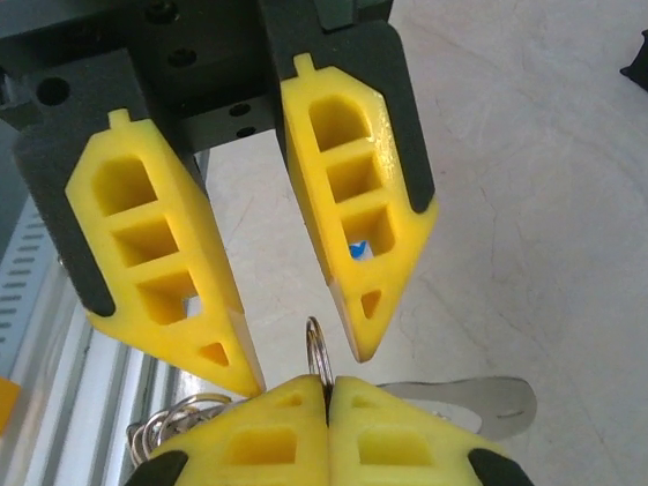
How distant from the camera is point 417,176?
9.5cm

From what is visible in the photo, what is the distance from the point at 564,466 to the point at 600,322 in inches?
3.85

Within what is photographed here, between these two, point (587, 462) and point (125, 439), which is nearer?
point (587, 462)

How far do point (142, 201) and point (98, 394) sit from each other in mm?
248

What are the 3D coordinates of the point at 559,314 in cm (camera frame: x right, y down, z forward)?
(15.8, 4.8, 30.5)

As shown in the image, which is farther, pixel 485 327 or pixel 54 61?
pixel 485 327

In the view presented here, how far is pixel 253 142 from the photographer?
410 mm

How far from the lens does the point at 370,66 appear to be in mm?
92

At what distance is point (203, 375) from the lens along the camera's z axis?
95 millimetres

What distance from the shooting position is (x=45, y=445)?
0.278m

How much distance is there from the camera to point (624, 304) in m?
0.307

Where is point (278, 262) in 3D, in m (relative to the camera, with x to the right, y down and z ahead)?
(-0.034, 0.015, 0.340)

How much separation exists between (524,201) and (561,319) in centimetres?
10.0

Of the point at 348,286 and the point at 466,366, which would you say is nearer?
the point at 348,286

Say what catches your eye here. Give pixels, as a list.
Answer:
- upright ring [315, 345]

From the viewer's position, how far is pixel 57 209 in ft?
0.282

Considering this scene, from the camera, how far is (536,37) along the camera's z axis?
47.1 cm

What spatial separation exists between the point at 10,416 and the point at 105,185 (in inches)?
11.03
